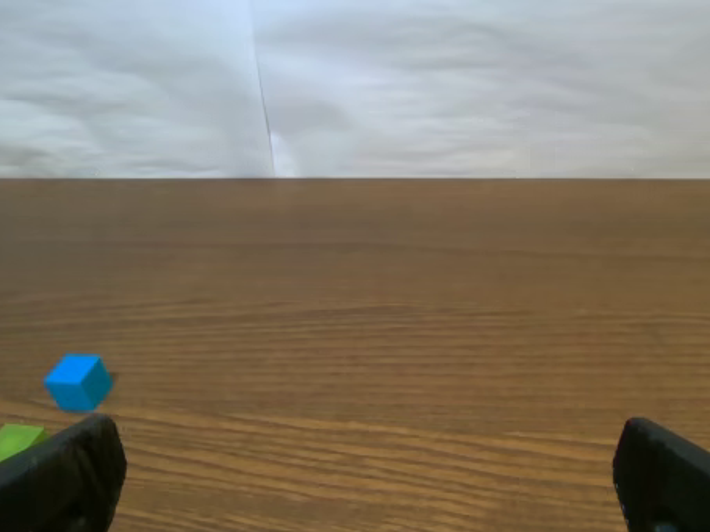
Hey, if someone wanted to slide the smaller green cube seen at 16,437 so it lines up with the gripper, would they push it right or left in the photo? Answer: Right
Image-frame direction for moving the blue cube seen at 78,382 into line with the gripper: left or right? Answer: Right
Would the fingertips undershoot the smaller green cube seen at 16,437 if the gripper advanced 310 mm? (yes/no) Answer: No
